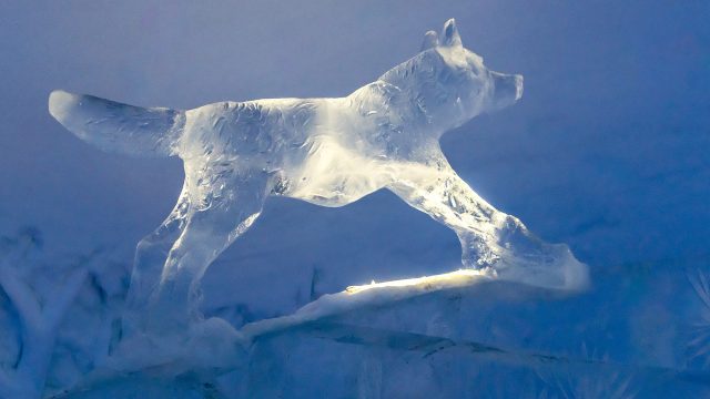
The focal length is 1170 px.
Q: how long is the ice sculpture located at <315, 170>
A: It comes to about 1.36m.
Q: Where along the depth axis is the ice sculpture located at <315, 170>, counting from the camera?
A: Depth: 3.19m.
